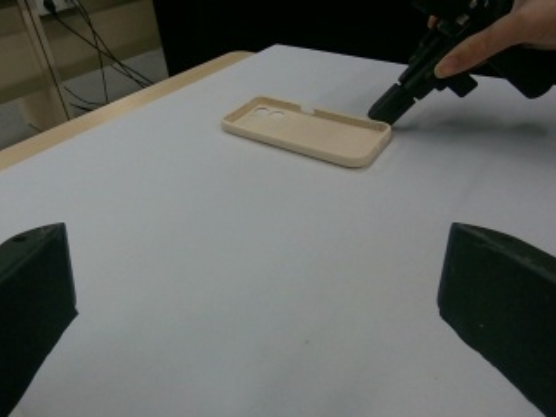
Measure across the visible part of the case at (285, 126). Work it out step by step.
True span: about 17.4 cm
Opposite edges: (228, 114), (382, 148)
Apparent span = sqrt((382 - 228)^2 + (148 - 114)^2) = 158 px
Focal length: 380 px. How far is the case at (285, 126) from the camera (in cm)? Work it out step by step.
Depth = focal length * true span / apparent span = 380 * 17.4 / 158 = 41.8 cm
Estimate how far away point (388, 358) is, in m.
0.204
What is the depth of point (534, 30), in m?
0.290
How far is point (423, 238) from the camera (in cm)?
27.3
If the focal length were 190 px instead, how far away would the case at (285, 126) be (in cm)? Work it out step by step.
Depth = focal length * true span / apparent span = 190 * 17.4 / 158 = 20.9 cm
